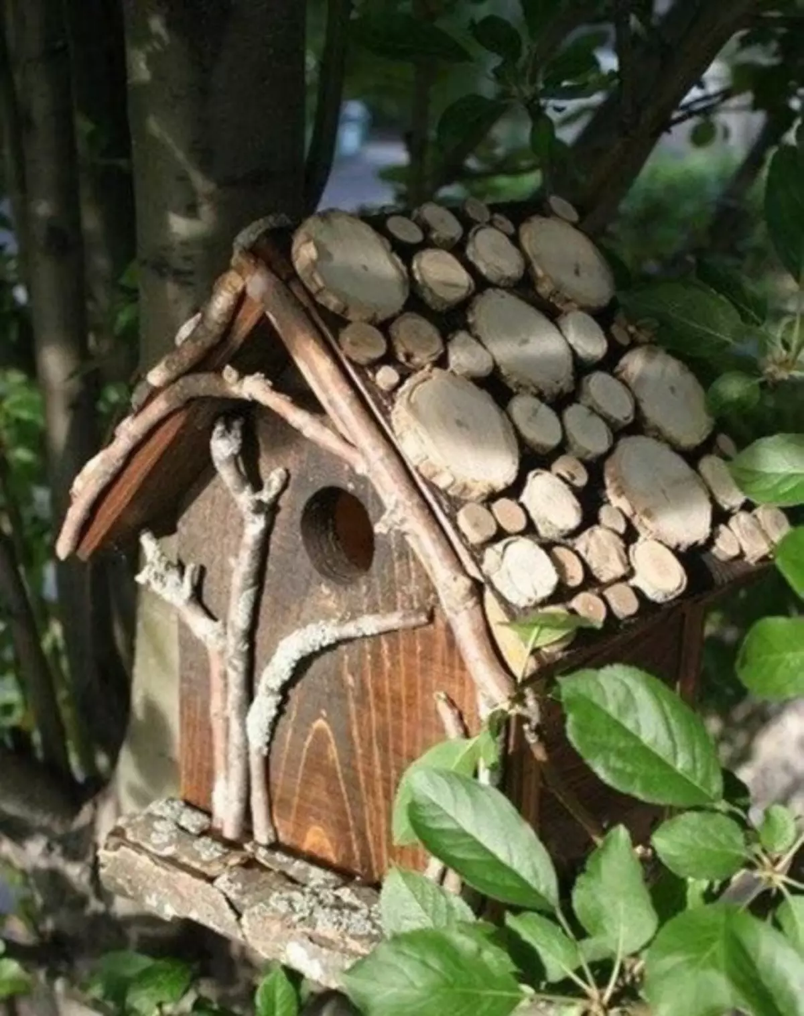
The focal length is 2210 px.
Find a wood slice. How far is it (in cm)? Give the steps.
Location: (455, 435)
Endpoints: (405, 382), (506, 486)
Apparent size = √((506 − 405)² + (486 − 382)²) = 145 px
Actual size ≈ 4.9 cm
Depth = focal length × actual size / apparent size = 2210 × 4.9 / 145 = 74.7 cm
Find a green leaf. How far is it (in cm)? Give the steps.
Location: (640, 736)
Endpoints: (559, 679), (719, 799)
Apparent size = √((719 − 559)² + (799 − 679)²) = 200 px
Actual size ≈ 6.2 cm
Depth = focal length × actual size / apparent size = 2210 × 6.2 / 200 = 68.5 cm
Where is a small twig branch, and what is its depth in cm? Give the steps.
Location: (242, 606)
Endpoints: (236, 838), (240, 421)
Apparent size = √((240 − 236)² + (838 − 421)²) = 417 px
Actual size ≈ 16.0 cm
Depth = focal length × actual size / apparent size = 2210 × 16.0 / 417 = 84.8 cm
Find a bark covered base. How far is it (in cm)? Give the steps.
Location: (242, 891)
Endpoints: (108, 838), (374, 944)
Apparent size = √((374 − 108)² + (944 − 838)²) = 286 px
Actual size ≈ 10.9 cm
Depth = focal length × actual size / apparent size = 2210 × 10.9 / 286 = 84.2 cm
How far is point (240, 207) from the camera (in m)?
0.864
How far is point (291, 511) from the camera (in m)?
0.829
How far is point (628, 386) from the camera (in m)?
0.819
